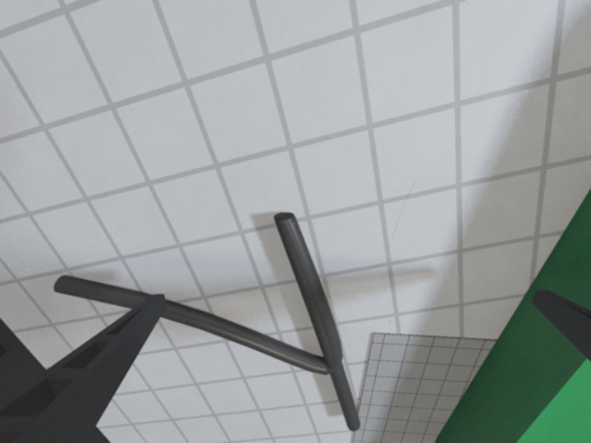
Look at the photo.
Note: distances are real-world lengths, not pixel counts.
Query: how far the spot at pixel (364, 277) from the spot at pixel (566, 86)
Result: 7.4 centimeters
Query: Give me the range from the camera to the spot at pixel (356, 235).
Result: 8.8 centimeters
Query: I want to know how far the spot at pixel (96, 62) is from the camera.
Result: 7.1 centimeters
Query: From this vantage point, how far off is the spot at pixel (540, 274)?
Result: 8.8 centimeters
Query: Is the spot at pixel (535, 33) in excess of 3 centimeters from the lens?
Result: yes
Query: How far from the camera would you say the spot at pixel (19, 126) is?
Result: 7.9 centimeters
